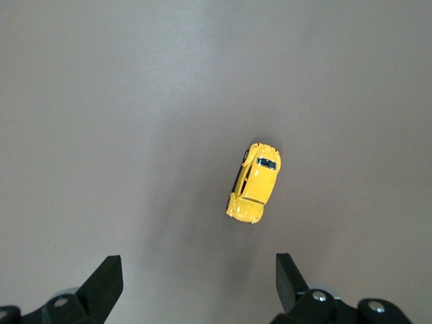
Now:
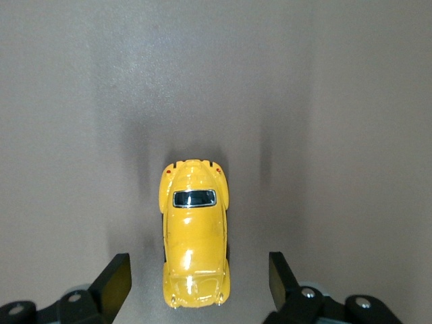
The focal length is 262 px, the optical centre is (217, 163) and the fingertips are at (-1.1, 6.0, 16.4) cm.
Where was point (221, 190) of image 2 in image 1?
[278, 164]
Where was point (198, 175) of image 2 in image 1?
[270, 153]
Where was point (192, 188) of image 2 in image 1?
[267, 158]
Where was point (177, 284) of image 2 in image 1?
[239, 203]
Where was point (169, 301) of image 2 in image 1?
[229, 211]
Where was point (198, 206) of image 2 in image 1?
[267, 167]
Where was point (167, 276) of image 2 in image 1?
[236, 197]
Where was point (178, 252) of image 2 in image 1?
[249, 186]
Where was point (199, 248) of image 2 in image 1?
[259, 187]
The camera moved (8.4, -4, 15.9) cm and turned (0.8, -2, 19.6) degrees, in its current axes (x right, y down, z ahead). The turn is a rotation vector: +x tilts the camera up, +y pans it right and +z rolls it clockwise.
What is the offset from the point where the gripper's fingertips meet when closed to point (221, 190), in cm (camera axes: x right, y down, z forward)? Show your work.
Match in image 1: (278, 164)
Lens distortion: small
With the camera's turn undone = (278, 164) rotated by (-0.8, 2, -19.6) degrees = (285, 145)
Shift in x = 285 - 221 = 64 px
Pixels from centre = 285 - 217 = 68 px
Depth = (focal length * move right - pixels from centre * move ahead) / shift = (262 * 8.4 - 68 * 15.9) / 64 = (2200.8 - 1081.2) / 64 = 1119.6 / 64 = 17.5 cm
Right of the camera = (x - centre x) * depth / focal length = (221 - 217) * 17.5 / 262 = 0.3 cm
Down from the camera = (y - centre y) * depth / focal length = (190 - 163) * 17.5 / 262 = 1.8 cm
Offset = (right, down, depth) - fingertips = (0.3, 1.8, 17.5) - (-1.1, 6.0, 16.4) = (1.4, -4.2, 1.1) cm
Between the fingers? no
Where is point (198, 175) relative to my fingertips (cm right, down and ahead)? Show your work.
Match in image 1: (270, 153)
Lens distortion: small
With the camera's turn undone = (270, 153) rotated by (-0.8, 2, -19.6) degrees = (273, 138)
Shift in x = 273 - 198 = 75 px
Pixels from centre = 273 - 217 = 56 px
Depth = (focal length * move right - pixels from centre * move ahead) / shift = (262 * 8.4 - 56 * 15.9) / 75 = (2200.8 - 890.4) / 75 = 1310.4 / 75 = 17.5 cm
Right of the camera = (x - centre x) * depth / focal length = (198 - 217) * 17.5 / 262 = -1.3 cm
Down from the camera = (y - centre y) * depth / focal length = (175 - 163) * 17.5 / 262 = 0.8 cm
Offset = (right, down, depth) - fingertips = (-1.3, 0.8, 17.5) - (-1.1, 6.0, 16.4) = (-0.2, -5.2, 1.1) cm
Between the fingers? no
